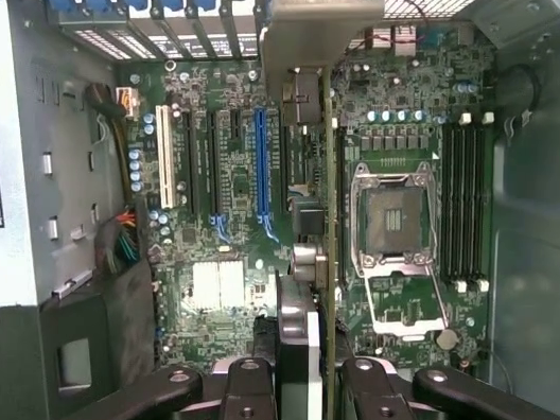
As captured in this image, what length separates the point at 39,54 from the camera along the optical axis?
23.5 cm

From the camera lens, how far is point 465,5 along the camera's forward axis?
289mm

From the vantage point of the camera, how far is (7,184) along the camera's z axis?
0.711 ft

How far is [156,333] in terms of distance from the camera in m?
0.379

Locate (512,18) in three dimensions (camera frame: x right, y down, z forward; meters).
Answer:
(0.153, -0.126, 0.270)

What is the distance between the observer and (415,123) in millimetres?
363

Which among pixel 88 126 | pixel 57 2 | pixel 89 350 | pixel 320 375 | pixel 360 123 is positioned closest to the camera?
pixel 320 375

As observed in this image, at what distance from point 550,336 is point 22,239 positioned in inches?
13.78

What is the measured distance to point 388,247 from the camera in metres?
0.375

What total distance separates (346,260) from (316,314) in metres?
0.256

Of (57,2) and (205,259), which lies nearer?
(57,2)

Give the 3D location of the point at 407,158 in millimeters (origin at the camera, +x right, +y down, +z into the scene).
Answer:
(113, -45, 367)

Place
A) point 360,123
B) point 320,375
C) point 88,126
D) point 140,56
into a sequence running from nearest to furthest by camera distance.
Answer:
point 320,375 → point 88,126 → point 140,56 → point 360,123

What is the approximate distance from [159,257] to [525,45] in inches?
13.12

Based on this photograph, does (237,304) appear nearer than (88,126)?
No

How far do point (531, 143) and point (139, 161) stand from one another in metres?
0.317

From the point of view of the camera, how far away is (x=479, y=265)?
0.379 meters

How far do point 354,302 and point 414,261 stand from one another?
6.5 centimetres

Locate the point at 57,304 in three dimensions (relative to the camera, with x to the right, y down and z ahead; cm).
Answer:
(-12.7, 5.4, 23.8)

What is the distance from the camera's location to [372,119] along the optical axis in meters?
0.356

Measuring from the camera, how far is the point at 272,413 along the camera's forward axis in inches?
3.31

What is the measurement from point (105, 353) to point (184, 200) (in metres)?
0.145

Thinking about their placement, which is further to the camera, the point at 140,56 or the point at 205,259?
the point at 205,259
